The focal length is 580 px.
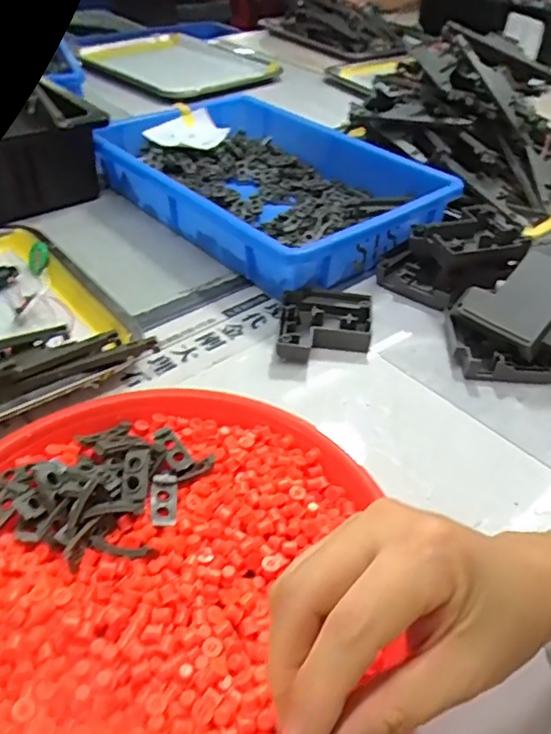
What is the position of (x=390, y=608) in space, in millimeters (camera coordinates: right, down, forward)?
(35, 74, 176)

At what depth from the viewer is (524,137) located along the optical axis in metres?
0.65

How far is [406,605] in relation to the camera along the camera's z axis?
0.18m

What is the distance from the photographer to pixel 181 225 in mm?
594

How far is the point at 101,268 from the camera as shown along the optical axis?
0.54 m

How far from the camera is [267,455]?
351mm

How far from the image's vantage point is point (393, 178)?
0.66m

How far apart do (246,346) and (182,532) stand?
0.20m

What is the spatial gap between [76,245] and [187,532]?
363 millimetres

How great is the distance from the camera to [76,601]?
0.907 feet

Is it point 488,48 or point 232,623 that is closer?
point 232,623

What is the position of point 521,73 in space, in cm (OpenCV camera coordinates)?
(27.9, -33.3, 66.0)

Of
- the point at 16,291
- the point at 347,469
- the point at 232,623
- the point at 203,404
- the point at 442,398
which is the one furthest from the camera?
the point at 16,291

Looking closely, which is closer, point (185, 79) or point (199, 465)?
point (199, 465)

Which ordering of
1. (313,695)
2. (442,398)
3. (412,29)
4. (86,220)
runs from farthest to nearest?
(412,29) → (86,220) → (442,398) → (313,695)

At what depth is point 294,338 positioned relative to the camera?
0.45 m

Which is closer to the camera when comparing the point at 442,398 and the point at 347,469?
the point at 347,469

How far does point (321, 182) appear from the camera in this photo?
0.68 m

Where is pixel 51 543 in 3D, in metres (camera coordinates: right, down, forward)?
(-0.116, 0.091, 0.299)

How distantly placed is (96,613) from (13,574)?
4.9 cm

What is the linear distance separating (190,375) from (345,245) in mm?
178

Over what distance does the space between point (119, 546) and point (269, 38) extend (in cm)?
131.7

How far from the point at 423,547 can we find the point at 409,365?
288 millimetres
